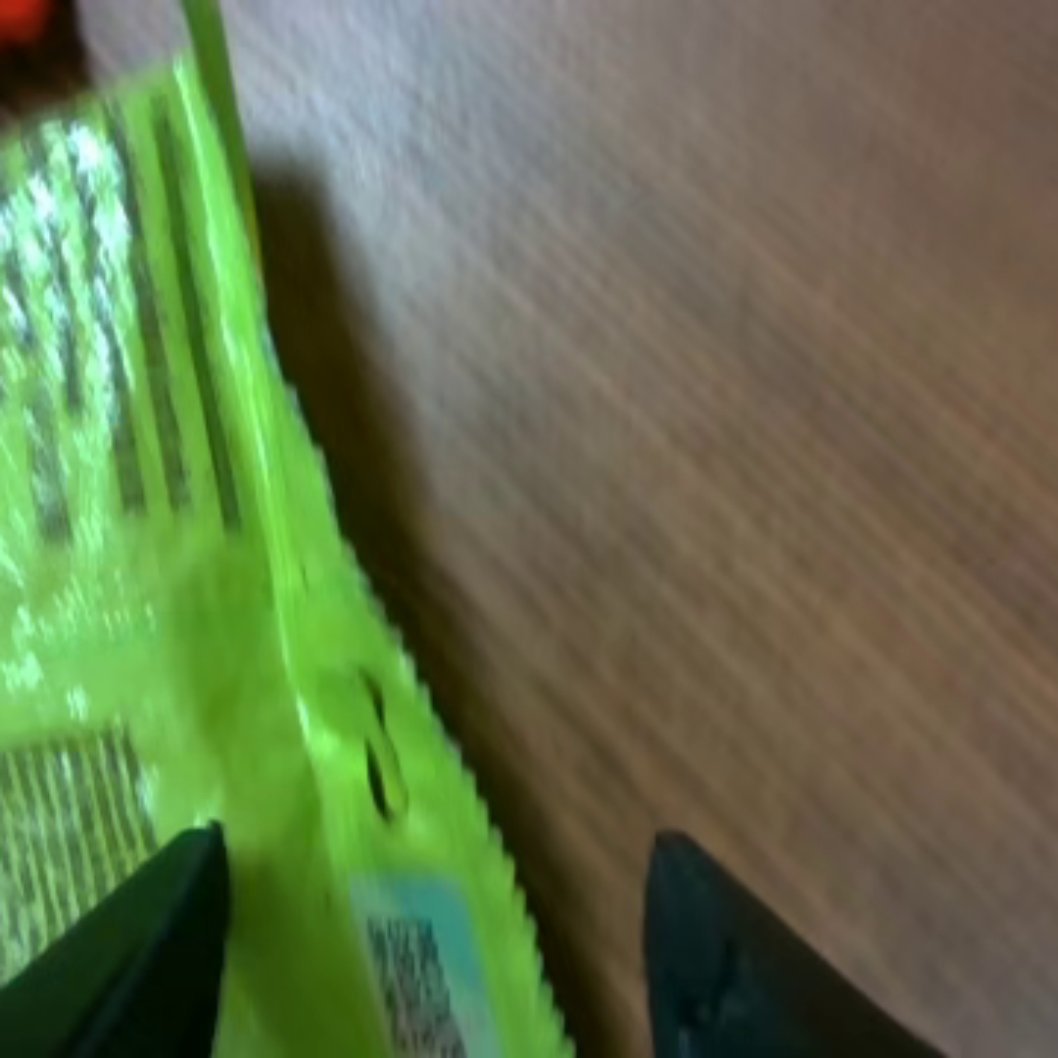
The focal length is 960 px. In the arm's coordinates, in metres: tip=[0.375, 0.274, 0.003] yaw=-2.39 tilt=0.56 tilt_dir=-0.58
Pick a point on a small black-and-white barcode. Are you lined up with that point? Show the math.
Small black-and-white barcode: at (401, 938)
Where the gripper would land: (438, 867)
Offset right in the picture ≈ -0.004 m
Offset up in the picture ≈ -0.009 m
Picture right, in the arm's axes = (cos(yaw), sin(yaw)) = (cos(-2.39), sin(-2.39)) = (-0.731, -0.683)
Picture up, in the arm's axes = (-sin(yaw), cos(yaw)) = (0.683, -0.731)
Move = offset right × picture right + offset up × picture up = -0.004 × (-0.731, -0.683) + (-0.009) × (0.683, -0.731) = (-0.003, 0.009) m
New position = tip + move = (0.375, 0.274) + (-0.003, 0.009) = (0.372, 0.283) m
Distance to move = √((-0.003)² + 0.009²) = 0.009 m
Lined up (within 0.02 m)? 0.009 < 0.02, so yes
